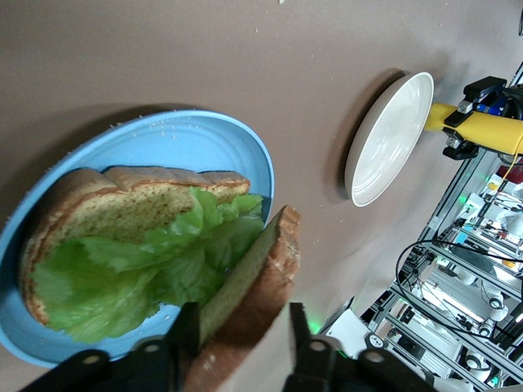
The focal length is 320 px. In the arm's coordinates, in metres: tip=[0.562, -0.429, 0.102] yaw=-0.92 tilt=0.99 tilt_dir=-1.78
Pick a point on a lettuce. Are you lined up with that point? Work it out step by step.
Lettuce: pixel (156, 269)
Spot straight below the gripper: (210, 285)
Error right in the image ≈ -0.015 m
Error up in the image ≈ -0.005 m, after correcting for the viewing angle (in raw pixels, the point is above the landing spot)
Image right, in the arm's axes = (cos(yaw), sin(yaw)) = (cos(-0.92), sin(-0.92)) = (0.606, -0.796)
Image up, in the arm's axes = (-sin(yaw), cos(yaw)) = (0.796, 0.606)
Move = error right · image right + error up · image up = -0.015 · (0.606, -0.796) + (-0.005) · (0.796, 0.606) = (-0.013, 0.009) m
New position = tip + move = (0.562, -0.429) + (-0.013, 0.009) = (0.549, -0.420) m
Distance to move = √((-0.013)² + 0.009²) = 0.016 m
Lined up (within 0.02 m)? 0.016 < 0.02, so yes
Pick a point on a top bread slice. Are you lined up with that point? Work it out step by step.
Top bread slice: pixel (249, 282)
Spot straight below the gripper: (210, 285)
Error right in the image ≈ 0.002 m
Error up in the image ≈ 0.040 m
Image right, in the arm's axes = (cos(yaw), sin(yaw)) = (cos(-0.92), sin(-0.92)) = (0.606, -0.796)
Image up, in the arm's axes = (-sin(yaw), cos(yaw)) = (0.796, 0.606)
Move = error right · image right + error up · image up = 0.002 · (0.606, -0.796) + 0.040 · (0.796, 0.606) = (0.033, 0.023) m
New position = tip + move = (0.562, -0.429) + (0.033, 0.023) = (0.595, -0.406) m
Distance to move = √(0.033² + 0.023²) = 0.040 m
Lined up (within 0.02 m)? 0.040 ≥ 0.02, so no
